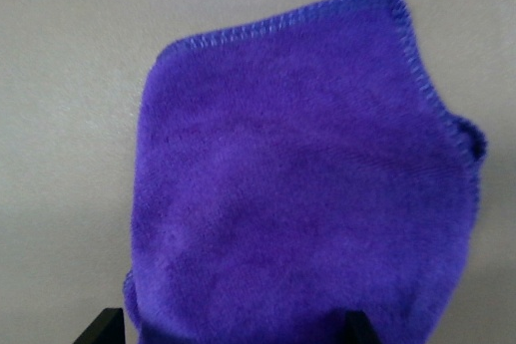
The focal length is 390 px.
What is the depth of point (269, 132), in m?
0.146
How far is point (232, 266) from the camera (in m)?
0.140
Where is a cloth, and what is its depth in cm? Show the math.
Position in the image: (301, 187)
Edges: (133, 203), (477, 203)
Apparent size = 477 - 133 = 344 px
Real size ≈ 13.2 cm
Distance = focal length × real size / apparent size = 390 × 13.2 / 344 = 15.0 cm
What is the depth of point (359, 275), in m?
0.145
